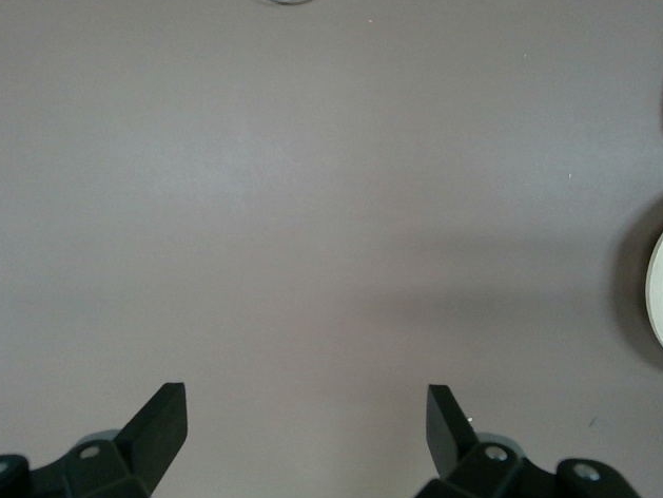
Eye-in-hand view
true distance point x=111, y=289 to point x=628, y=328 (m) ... 0.791
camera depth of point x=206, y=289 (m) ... 0.627
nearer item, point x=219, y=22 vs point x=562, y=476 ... point x=562, y=476
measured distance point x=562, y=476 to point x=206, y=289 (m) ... 0.585
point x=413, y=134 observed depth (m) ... 0.586
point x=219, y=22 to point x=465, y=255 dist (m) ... 0.488
